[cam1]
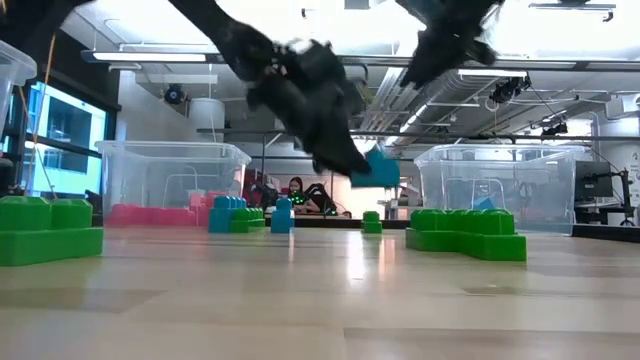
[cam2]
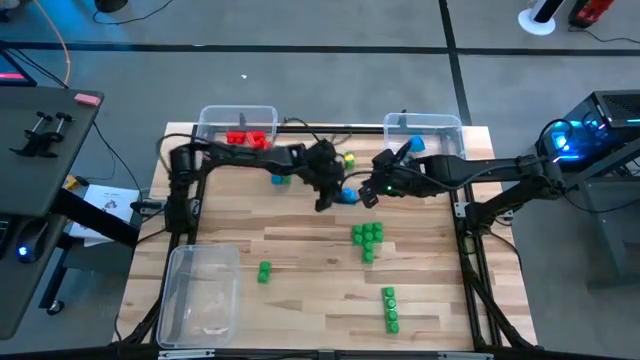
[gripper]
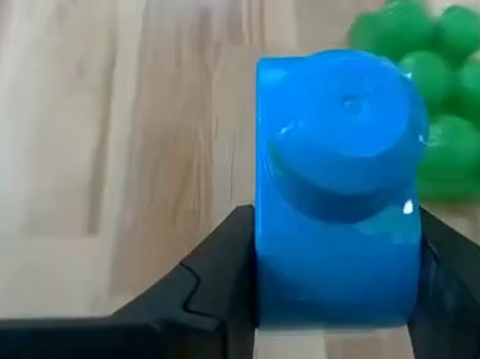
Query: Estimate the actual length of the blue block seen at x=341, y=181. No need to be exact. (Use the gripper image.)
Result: 0.05 metres
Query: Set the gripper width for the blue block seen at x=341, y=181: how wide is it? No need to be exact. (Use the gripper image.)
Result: 0.03 metres
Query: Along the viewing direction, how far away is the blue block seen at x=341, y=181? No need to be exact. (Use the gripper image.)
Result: 0.08 metres
